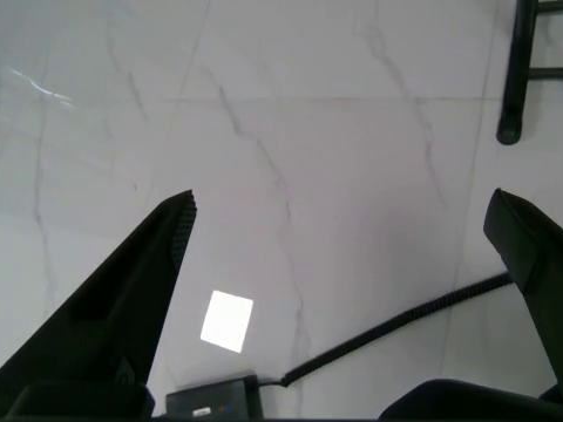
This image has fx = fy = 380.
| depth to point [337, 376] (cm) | 69.6 |
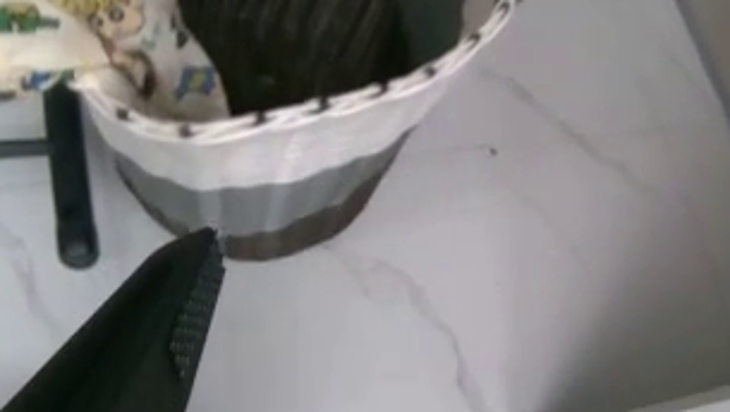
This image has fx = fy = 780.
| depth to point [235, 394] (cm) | 86.1 |
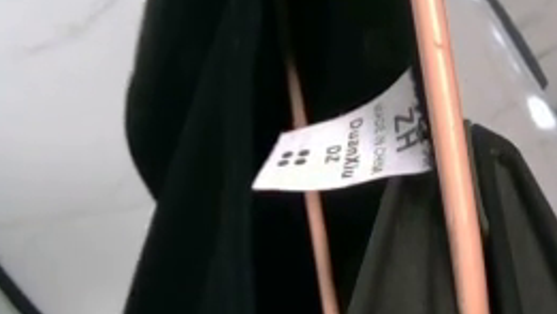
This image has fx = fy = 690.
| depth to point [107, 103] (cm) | 133.4 |
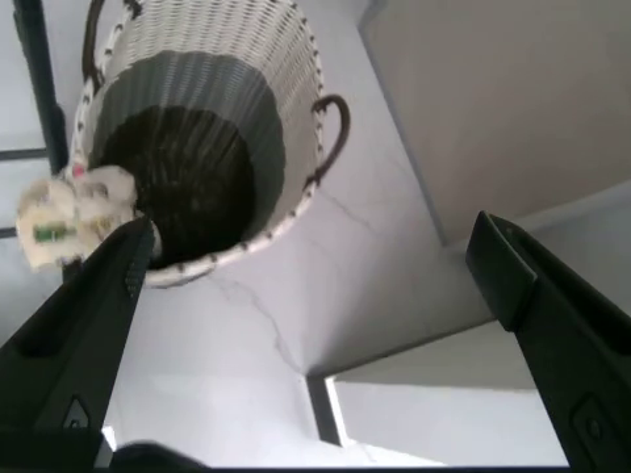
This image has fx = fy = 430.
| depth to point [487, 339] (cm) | 95.1 |
